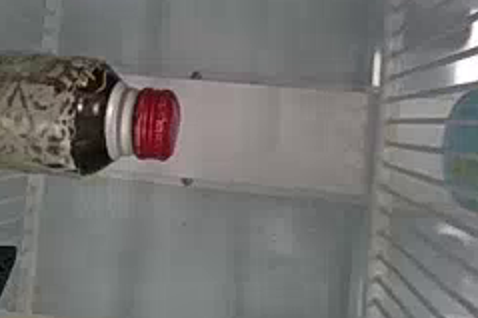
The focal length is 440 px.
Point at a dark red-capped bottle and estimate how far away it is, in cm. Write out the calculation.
Location: (5, 111)
Endpoints: (44, 170), (53, 54)
Size in pixels = √((53 − 44)² + (170 − 54)²) = 116 px
Physical size ≈ 5.9 cm
Depth = focal length × physical size / size in pixels = 440 × 5.9 / 116 = 22.4 cm
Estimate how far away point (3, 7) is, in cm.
32.5
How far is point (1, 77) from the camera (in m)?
0.214
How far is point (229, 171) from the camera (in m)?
0.363
